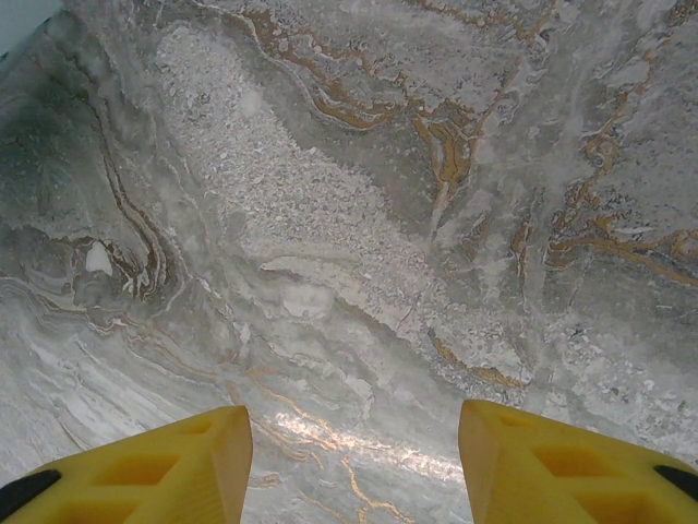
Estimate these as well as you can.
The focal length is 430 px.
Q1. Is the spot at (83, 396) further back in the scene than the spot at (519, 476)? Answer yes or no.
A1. yes

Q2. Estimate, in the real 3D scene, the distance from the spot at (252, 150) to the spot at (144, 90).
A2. 3.0 inches

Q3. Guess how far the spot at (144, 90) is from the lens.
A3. 8.5 inches

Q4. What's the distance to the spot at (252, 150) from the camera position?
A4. 7.6 inches

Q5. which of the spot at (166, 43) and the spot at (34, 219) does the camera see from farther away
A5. the spot at (34, 219)

